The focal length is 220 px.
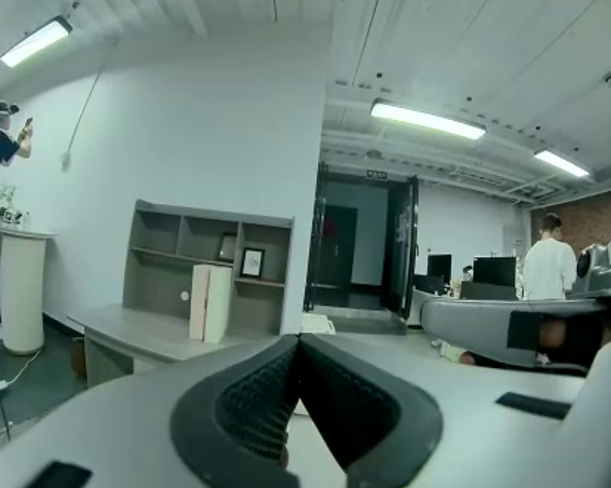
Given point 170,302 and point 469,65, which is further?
point 469,65

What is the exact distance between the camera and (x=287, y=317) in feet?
3.723

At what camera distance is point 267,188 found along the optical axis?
3.780 feet

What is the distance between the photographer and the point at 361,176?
3.635 m

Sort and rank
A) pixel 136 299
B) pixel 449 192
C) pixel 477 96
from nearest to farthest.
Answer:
pixel 136 299 → pixel 477 96 → pixel 449 192

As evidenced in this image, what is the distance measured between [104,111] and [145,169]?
2.284ft

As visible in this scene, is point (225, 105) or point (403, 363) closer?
point (403, 363)

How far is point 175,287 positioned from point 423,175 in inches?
157.10

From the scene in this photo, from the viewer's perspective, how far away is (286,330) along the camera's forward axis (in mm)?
1127

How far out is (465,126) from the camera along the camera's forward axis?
1.704m

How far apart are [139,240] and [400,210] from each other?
3.850m

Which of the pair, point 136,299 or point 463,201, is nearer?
point 136,299

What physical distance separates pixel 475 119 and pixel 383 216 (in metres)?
2.248

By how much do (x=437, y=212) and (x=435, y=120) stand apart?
8.287 feet

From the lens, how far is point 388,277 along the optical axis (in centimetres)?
400.4

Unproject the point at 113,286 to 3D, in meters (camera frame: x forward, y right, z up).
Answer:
(1.072, -1.144, -0.272)

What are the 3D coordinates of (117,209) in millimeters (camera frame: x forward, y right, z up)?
(1091, -1138, 197)

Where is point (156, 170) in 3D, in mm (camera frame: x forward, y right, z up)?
(1114, -878, 425)

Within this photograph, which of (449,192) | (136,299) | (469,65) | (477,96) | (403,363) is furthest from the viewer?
(449,192)

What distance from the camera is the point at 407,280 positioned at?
11.419 feet

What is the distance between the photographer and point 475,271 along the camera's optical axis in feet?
7.747

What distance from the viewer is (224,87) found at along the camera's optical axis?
115.5cm

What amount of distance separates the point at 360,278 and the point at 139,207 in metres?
3.606
